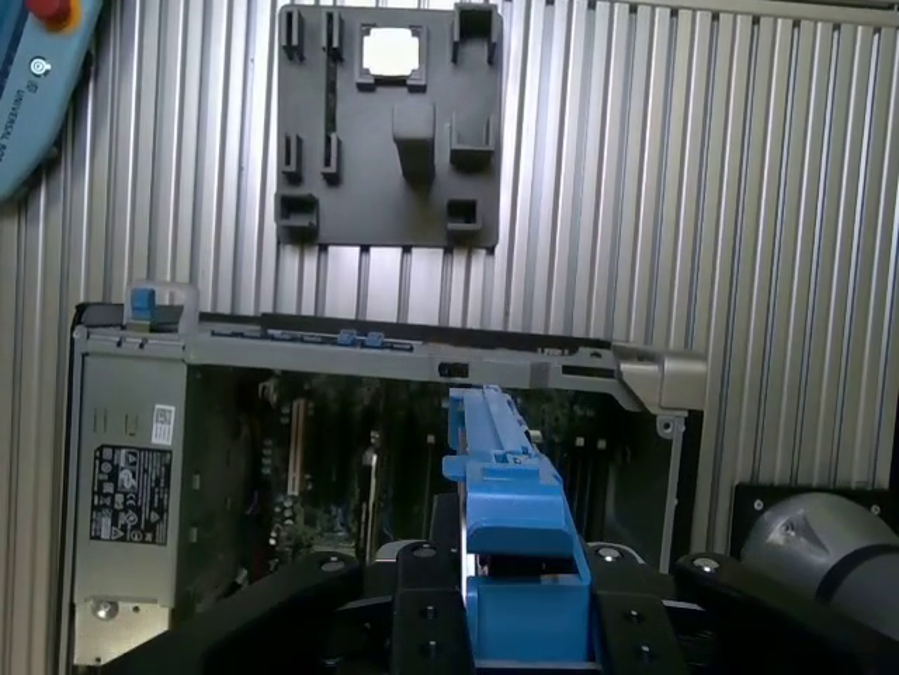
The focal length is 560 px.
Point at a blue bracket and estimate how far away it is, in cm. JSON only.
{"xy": [531, 619], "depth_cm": 10.0}
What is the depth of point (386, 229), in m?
0.517
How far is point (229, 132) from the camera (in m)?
0.512
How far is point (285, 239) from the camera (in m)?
0.513
